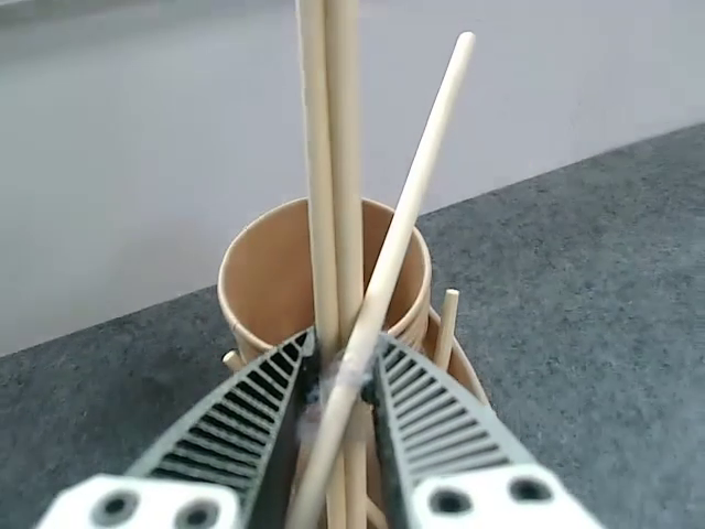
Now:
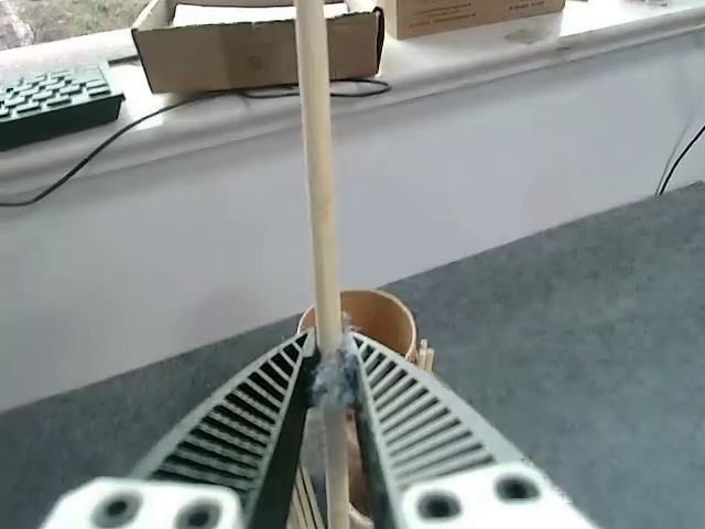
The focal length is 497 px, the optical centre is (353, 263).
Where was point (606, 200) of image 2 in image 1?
[664, 119]
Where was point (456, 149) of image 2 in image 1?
[475, 34]
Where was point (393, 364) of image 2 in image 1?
on the gripper
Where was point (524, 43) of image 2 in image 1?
out of view
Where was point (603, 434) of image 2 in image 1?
[686, 424]
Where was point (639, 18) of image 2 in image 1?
out of view
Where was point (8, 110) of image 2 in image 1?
out of view
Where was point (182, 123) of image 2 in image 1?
out of view
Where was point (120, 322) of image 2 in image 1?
[20, 277]
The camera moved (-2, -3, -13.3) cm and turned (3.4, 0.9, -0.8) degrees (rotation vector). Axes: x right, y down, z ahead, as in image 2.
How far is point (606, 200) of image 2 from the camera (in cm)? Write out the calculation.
Same point in image 1: (664, 119)
Lens distortion: small
Corrected for the turn = (664, 119) rotated by (-3.4, -0.9, 0.8) degrees = (650, 156)
Parallax in x = 650 - 606 = 44 px
Pixels from centre = 650 - 353 = 297 px
Depth = (focal length * move right - pixels from centre * move ahead) / parallax = (497 * (-2) - 297 * (-13.3)) / 44 = (-994 - (-3950.1)) / 44 = 2956.1 / 44 = 67.2 cm
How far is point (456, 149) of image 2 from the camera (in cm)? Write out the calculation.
Same point in image 1: (475, 34)
Lens distortion: small
Corrected for the turn = (475, 34) rotated by (-3.4, -0.9, 0.8) degrees = (467, 71)
Parallax in y = 71 - 149 = -78 px
Pixels from centre = 71 - 263 = -192 px
Depth = (focal length * move down - pixels from centre * move ahead) / parallax = (497 * (-3) - (-192) * (-13.3)) / (-78) = (-1491 - 2553.6) / (-78) = -4044.6 / (-78) = 51.9 cm
